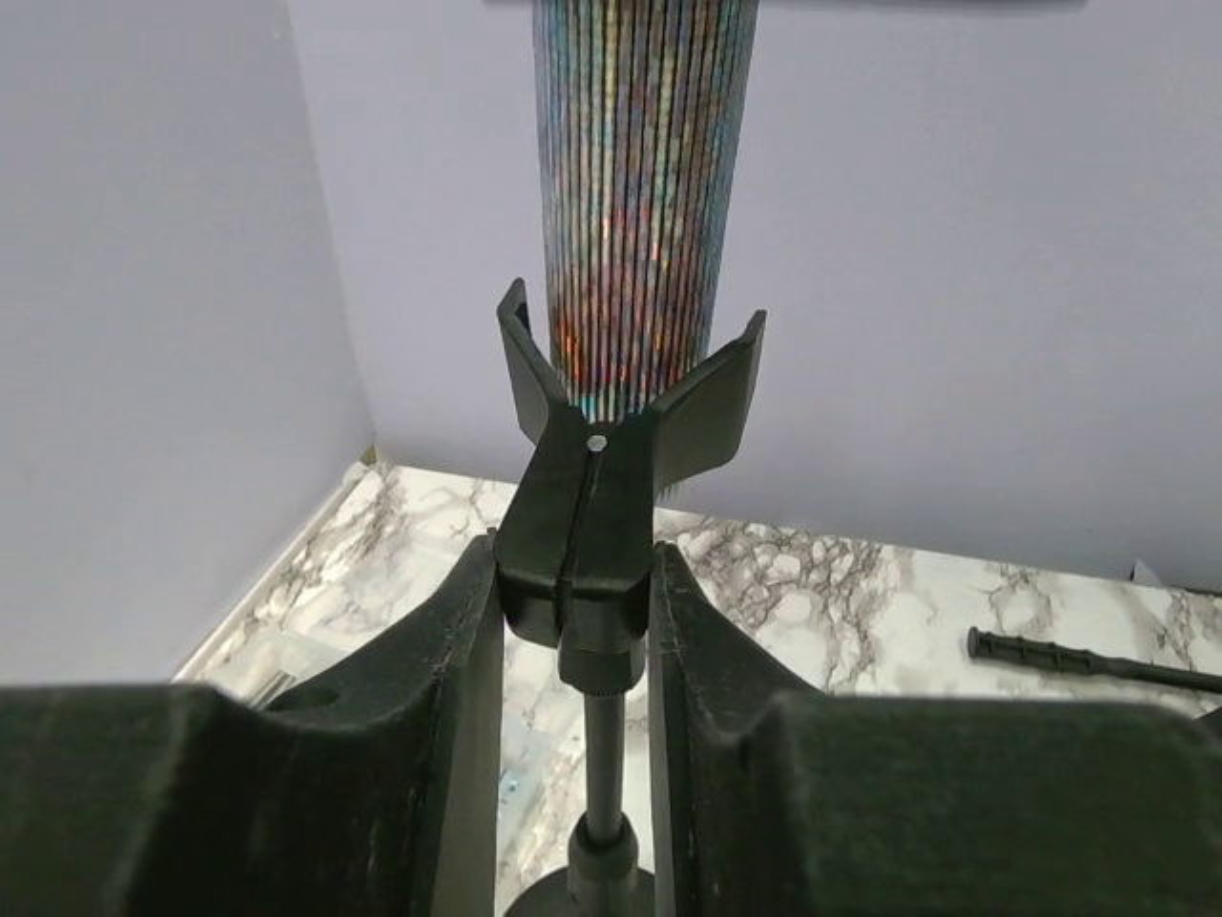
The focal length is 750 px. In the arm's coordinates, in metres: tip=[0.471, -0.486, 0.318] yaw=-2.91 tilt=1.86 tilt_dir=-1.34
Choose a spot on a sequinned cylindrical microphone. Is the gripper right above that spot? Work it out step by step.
Sequinned cylindrical microphone: pixel (638, 77)
Going straight down, the gripper lands at: (584, 561)
Error right in the picture ≈ 0.010 m
Error up in the picture ≈ 0.019 m
Picture right, in the arm's axes = (cos(yaw), sin(yaw)) = (cos(-2.91), sin(-2.91)) = (-0.973, -0.230)
Picture up, in the arm's axes = (-sin(yaw), cos(yaw)) = (0.230, -0.973)
Move = error right * picture right + error up * picture up = 0.010 * (-0.973, -0.230) + 0.019 * (0.230, -0.973) = (-0.005, -0.021) m
Goal = tip + move = (0.471, -0.486) + (-0.005, -0.021) = (0.466, -0.507) m
Distance to move = sqrt((-0.005)^2 + (-0.021)^2) = 0.022 m
Lined up (within 0.02 m)? 0.022 >= 0.02, so no
